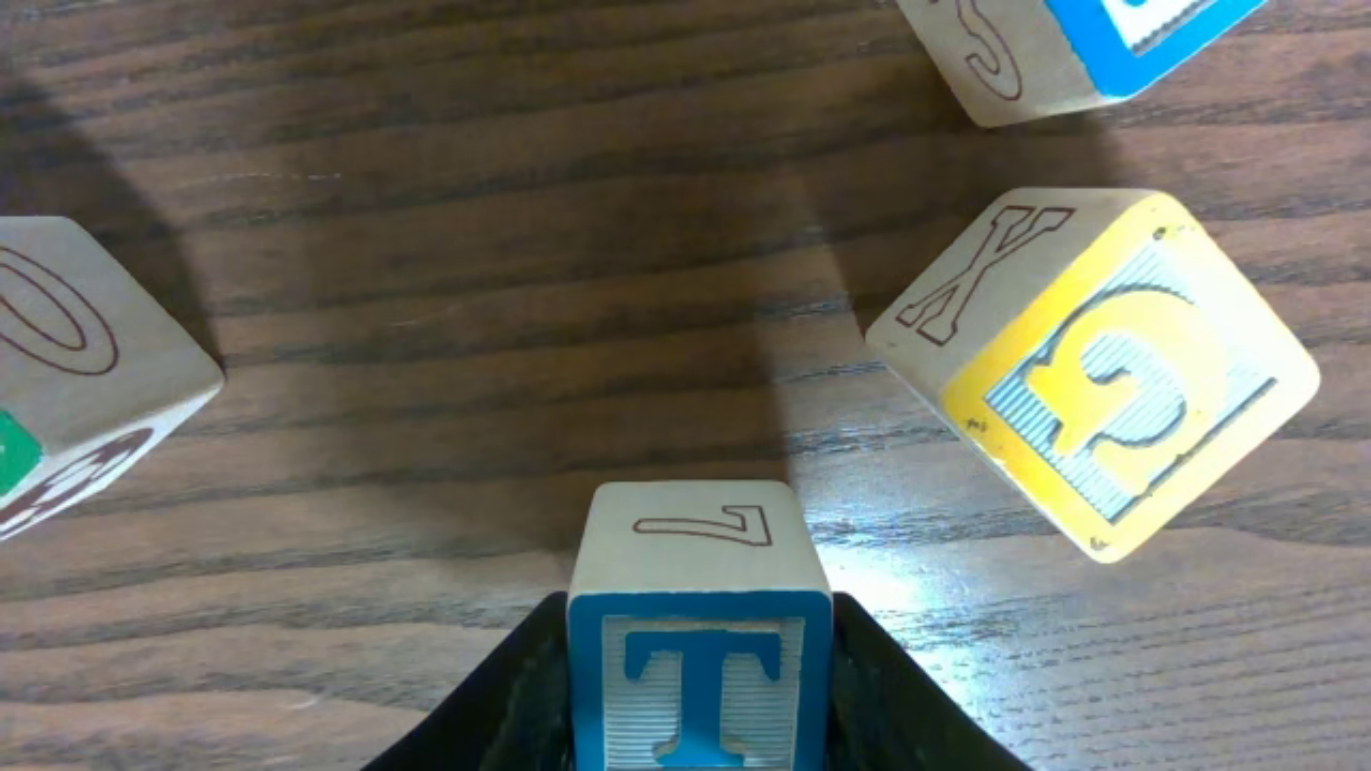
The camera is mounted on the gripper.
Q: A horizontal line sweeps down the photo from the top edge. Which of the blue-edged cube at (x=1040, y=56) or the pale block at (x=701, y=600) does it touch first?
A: the blue-edged cube
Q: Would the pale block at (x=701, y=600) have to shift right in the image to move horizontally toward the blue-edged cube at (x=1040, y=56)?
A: yes
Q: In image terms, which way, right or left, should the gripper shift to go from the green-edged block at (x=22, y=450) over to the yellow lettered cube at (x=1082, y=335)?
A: right
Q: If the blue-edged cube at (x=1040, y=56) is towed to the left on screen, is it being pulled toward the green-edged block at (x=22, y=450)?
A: yes
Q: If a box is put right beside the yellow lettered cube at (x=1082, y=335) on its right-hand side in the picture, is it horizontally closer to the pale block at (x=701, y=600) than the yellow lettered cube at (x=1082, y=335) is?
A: no
